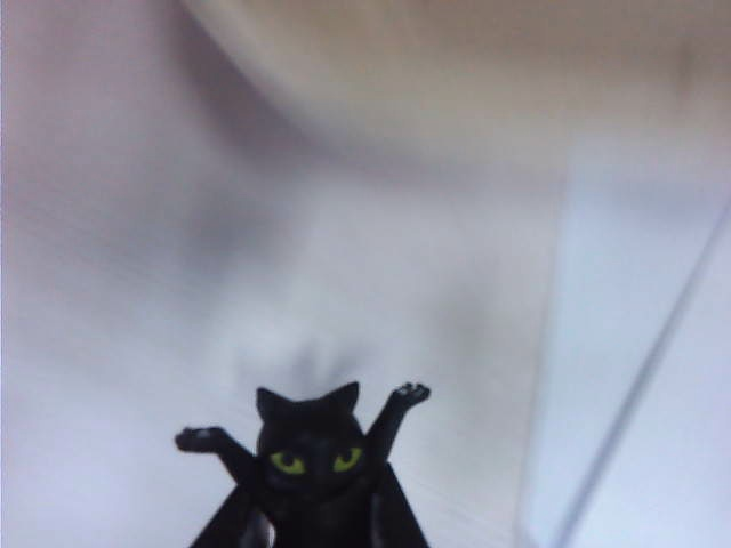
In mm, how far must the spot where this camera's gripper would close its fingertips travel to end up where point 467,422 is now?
49

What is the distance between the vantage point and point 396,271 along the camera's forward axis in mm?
129

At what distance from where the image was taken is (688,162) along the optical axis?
11.3cm

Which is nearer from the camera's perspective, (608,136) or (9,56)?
(608,136)

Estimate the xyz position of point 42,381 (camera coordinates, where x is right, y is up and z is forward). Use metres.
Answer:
(-0.097, -0.032, 0.154)

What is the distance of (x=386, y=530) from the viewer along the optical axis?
7.9cm

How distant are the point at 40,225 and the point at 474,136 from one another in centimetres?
12.1

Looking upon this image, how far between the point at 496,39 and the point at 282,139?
0.179 feet

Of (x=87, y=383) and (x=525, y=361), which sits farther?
(x=87, y=383)

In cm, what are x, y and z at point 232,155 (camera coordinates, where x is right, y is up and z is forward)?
(-3.5, 3.0, 13.2)

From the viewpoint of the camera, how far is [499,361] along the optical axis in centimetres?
12.8

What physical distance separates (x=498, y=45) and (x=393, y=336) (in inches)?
2.83

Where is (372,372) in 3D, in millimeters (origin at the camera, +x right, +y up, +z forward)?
(0, -26, 134)

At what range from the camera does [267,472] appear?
0.290 ft

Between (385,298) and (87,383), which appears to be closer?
(385,298)

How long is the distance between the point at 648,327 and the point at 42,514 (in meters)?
0.182

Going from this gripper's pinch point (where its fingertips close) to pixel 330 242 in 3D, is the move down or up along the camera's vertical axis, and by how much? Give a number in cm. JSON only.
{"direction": "up", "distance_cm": 4.5}

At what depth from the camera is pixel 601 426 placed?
12.5cm

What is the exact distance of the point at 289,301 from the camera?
136 mm

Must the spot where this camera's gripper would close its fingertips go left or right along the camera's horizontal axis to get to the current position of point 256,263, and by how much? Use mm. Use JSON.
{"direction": "left", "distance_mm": 21}

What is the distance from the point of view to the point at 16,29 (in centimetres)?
13.7

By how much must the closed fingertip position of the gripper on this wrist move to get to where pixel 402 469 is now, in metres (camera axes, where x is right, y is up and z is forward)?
(0.017, -0.015, 0.041)

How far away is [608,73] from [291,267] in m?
0.085

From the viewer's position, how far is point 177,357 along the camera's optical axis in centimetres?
14.5

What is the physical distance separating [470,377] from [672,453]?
50 millimetres
